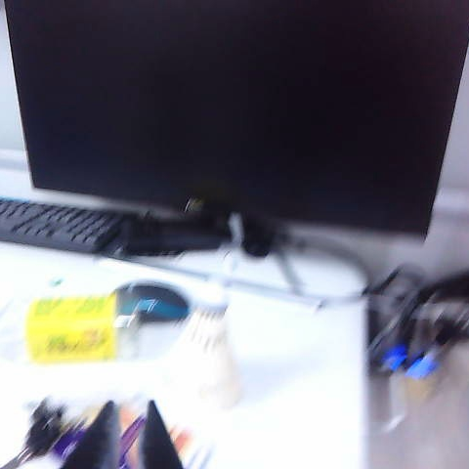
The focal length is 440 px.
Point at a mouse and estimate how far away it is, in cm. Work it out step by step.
Pixel: (157, 302)
Endpoints: (152, 282), (152, 321)
Span in the image = 321 - 282 = 39 px
Real span ~ 4.5 cm
Depth = focal length * real span / span in the image = 440 * 4.5 / 39 = 50.8 cm
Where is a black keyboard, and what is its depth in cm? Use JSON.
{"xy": [68, 229], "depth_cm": 68.3}
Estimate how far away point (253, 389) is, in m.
0.41
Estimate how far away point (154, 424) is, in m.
0.09
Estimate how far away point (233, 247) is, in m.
0.67
